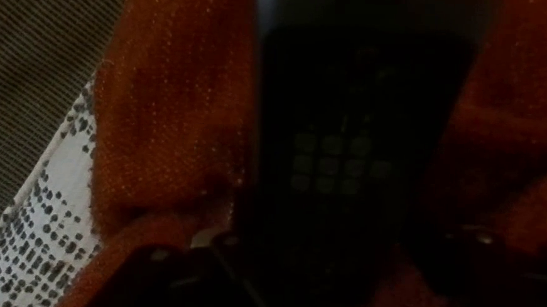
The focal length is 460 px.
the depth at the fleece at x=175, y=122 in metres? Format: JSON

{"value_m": 0.205}

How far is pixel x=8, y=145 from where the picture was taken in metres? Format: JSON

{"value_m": 0.407}

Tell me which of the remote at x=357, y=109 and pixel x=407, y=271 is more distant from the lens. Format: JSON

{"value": "pixel x=407, y=271"}

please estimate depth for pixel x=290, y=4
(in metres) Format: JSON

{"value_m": 0.101}

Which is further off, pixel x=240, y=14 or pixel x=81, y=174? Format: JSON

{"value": "pixel x=81, y=174"}

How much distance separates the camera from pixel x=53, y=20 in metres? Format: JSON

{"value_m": 0.392}

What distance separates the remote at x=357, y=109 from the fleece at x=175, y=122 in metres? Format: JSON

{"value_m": 0.110}

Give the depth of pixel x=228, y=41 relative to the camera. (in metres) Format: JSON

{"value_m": 0.213}

